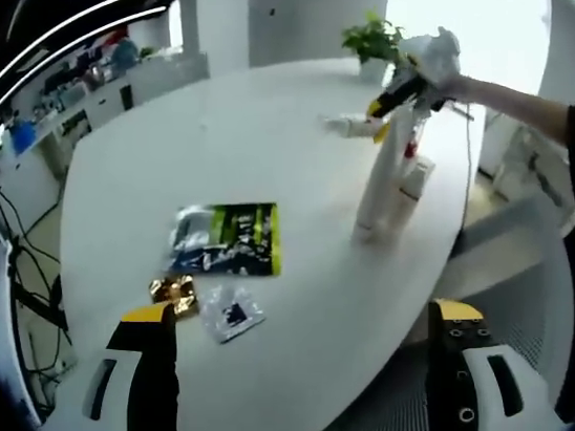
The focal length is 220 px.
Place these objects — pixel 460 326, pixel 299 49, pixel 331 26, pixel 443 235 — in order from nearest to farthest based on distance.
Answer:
pixel 460 326
pixel 443 235
pixel 331 26
pixel 299 49

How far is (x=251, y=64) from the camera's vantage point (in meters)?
2.63

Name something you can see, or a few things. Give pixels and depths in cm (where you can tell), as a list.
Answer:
- small clear packet [231,313]
- potted plant [373,41]: 73.5 cm

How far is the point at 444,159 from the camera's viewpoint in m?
0.43

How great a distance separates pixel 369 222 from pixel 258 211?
6.22 inches

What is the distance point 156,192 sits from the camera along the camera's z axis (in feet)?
1.17

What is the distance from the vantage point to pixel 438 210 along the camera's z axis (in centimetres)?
32.3

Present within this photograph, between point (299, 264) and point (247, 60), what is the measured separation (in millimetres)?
3025

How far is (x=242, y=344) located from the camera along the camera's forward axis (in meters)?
0.20

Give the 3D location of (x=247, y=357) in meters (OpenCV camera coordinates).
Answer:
(-0.042, 0.146, 0.193)

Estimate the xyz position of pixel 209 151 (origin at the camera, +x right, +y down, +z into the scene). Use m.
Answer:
(-0.167, -0.135, 0.438)

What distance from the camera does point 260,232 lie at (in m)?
0.30

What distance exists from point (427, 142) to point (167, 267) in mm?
638

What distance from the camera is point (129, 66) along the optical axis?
2206 millimetres

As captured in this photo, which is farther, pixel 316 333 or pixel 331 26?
pixel 331 26

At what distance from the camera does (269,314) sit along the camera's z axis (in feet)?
0.74

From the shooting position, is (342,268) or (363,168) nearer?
(342,268)

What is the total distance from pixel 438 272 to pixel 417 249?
47mm
